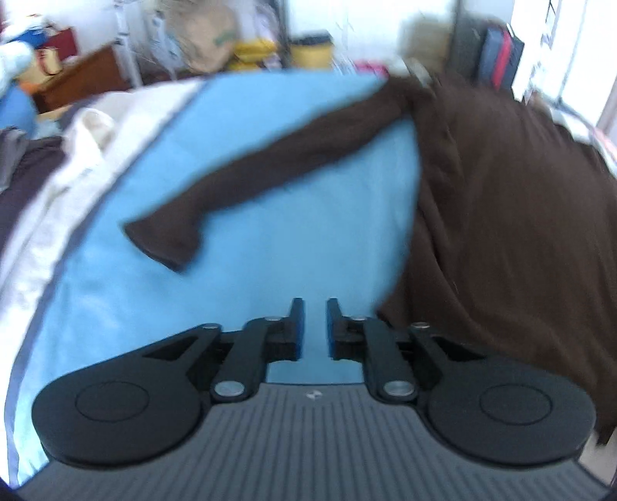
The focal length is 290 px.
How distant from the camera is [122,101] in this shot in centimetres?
48.1

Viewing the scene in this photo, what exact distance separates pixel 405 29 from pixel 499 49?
2.785 ft

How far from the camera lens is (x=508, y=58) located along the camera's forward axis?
0.769m

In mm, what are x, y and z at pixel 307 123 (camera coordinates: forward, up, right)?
(348, 148, -6)

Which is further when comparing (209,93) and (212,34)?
(212,34)

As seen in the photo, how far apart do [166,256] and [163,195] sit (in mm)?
112

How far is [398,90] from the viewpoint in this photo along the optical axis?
385 millimetres

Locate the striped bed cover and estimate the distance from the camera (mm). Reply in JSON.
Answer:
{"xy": [270, 239], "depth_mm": 251}

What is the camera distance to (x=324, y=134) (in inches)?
12.67

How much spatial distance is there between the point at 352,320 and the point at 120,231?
0.902 ft

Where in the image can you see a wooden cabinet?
(85, 85)

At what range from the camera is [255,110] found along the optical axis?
40.1cm

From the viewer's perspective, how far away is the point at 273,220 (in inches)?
10.41

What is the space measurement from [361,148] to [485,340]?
243mm

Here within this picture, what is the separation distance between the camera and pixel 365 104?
0.369 meters

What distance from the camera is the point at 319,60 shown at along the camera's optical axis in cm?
123.9

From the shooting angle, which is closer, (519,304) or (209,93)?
(519,304)

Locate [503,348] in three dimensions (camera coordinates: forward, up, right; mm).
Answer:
(172, -82, 144)

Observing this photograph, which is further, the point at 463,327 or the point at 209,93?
the point at 209,93
